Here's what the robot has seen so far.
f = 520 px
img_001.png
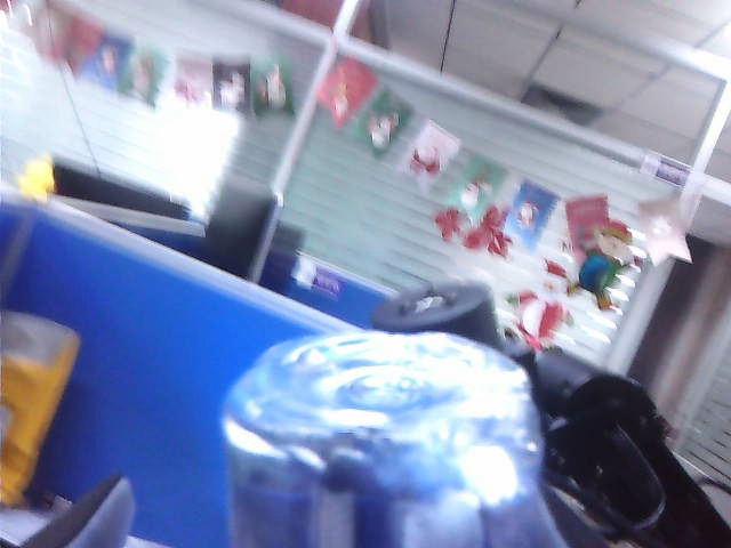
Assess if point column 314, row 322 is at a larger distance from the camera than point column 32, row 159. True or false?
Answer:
false
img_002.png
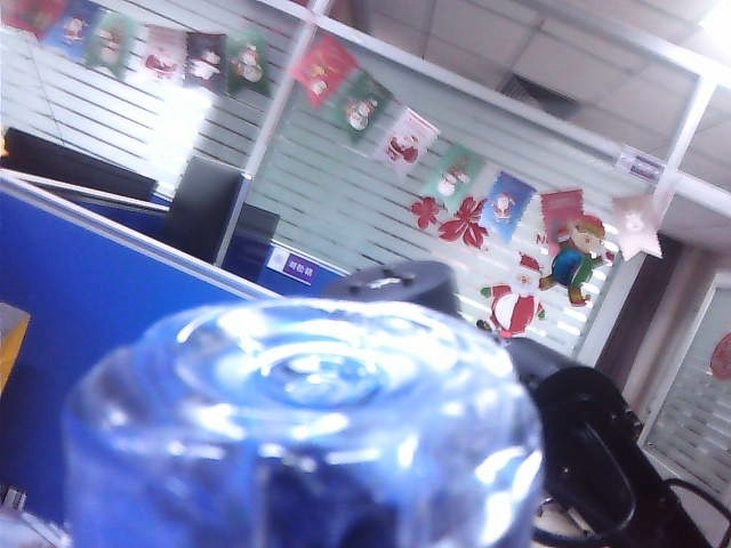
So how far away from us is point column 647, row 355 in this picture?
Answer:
10.0 ft
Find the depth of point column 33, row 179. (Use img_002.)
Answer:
2.6 ft
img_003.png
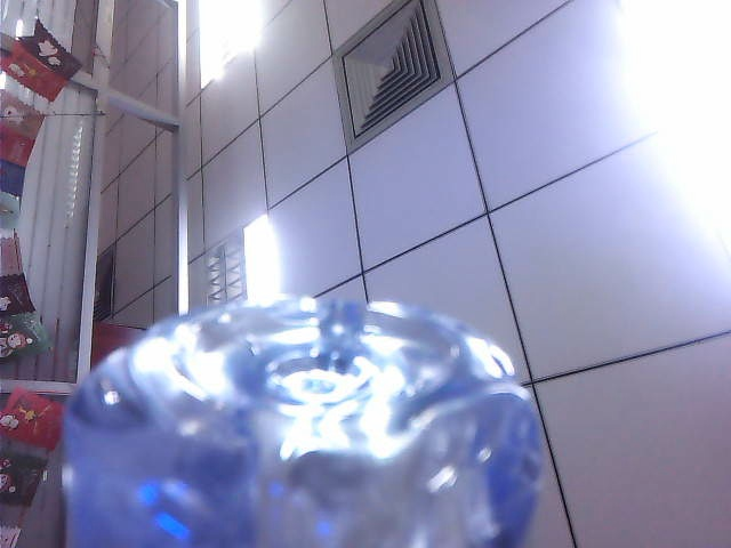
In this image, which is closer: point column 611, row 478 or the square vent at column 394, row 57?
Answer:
point column 611, row 478
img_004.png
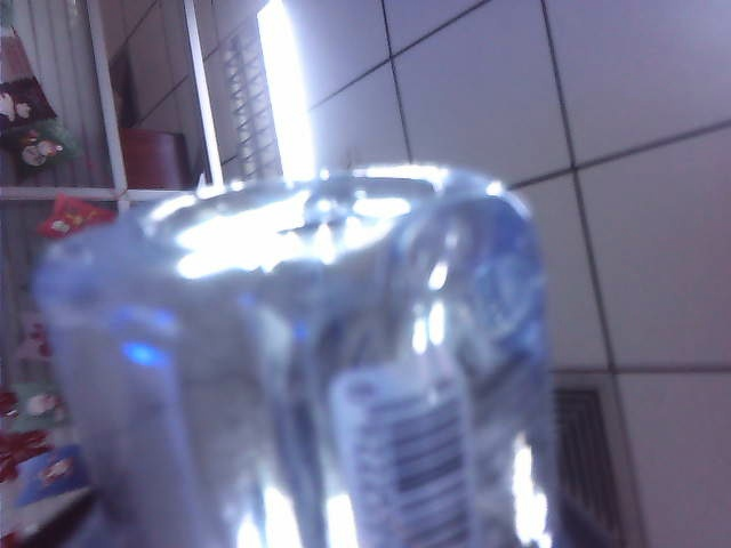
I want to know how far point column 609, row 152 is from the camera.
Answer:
4.1 ft
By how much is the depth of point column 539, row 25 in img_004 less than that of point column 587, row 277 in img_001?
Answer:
1.8 ft
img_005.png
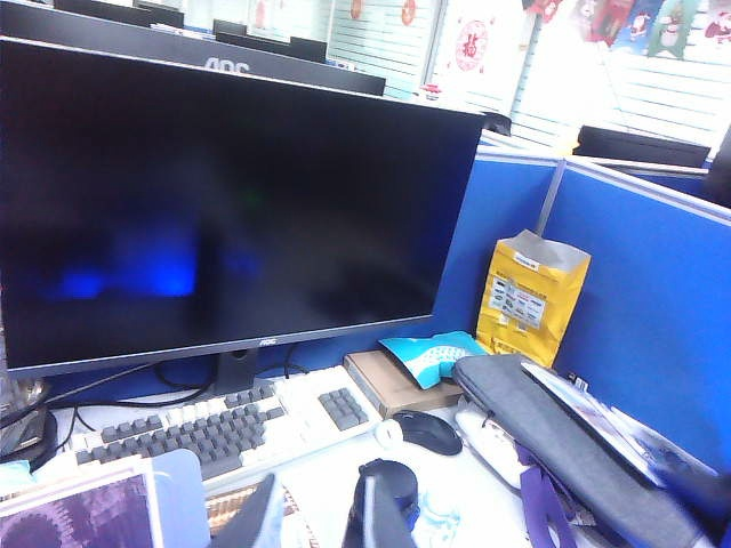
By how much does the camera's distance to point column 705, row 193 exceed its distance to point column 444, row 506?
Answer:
1.0 ft
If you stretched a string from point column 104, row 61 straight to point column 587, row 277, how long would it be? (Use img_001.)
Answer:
6.6 ft
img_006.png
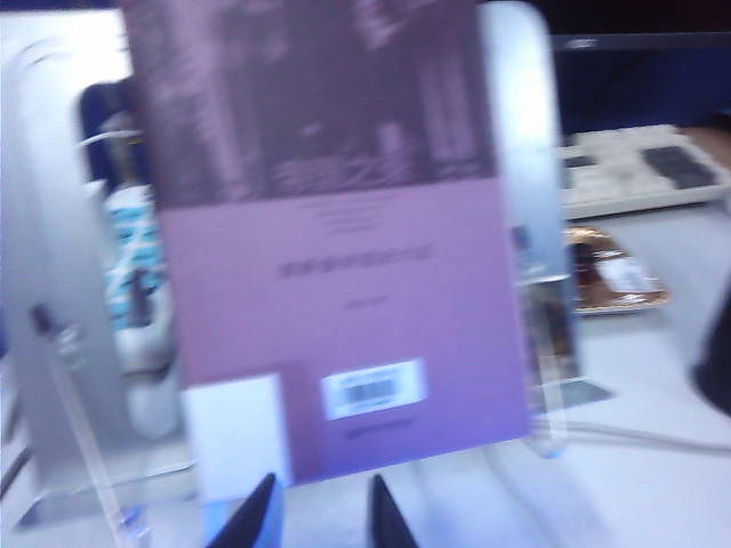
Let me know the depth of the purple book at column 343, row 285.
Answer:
0.7 ft
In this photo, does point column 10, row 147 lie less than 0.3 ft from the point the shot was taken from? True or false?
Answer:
false
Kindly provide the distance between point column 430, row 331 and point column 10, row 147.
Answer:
0.6 ft
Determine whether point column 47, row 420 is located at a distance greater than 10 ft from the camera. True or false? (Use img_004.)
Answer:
false
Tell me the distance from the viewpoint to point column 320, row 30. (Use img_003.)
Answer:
7.5 ft
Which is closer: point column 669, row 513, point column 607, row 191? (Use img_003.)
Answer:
point column 669, row 513
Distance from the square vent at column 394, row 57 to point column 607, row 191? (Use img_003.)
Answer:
3.3 ft
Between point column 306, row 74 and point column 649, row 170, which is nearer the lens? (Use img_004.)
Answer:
point column 649, row 170
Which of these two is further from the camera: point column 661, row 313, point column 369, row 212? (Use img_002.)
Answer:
point column 661, row 313
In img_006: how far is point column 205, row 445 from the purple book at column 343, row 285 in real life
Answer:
0.3 ft
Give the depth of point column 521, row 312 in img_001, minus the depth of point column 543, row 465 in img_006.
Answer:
5.1 ft
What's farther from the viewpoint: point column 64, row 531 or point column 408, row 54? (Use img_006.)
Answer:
point column 64, row 531
